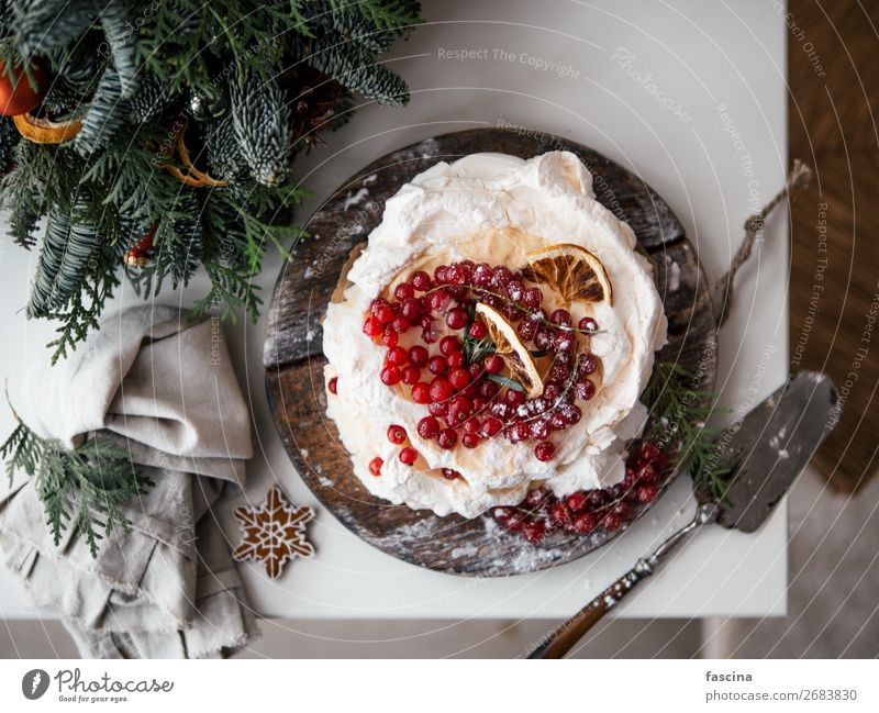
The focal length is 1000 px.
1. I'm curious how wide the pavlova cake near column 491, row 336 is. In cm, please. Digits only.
21.3
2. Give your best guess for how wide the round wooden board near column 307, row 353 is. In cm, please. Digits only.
27.5
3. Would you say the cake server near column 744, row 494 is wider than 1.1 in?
yes
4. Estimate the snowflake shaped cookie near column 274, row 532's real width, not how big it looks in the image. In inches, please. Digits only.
2.2
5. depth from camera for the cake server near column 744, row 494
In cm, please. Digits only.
62.3
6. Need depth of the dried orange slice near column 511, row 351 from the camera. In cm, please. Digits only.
55.4
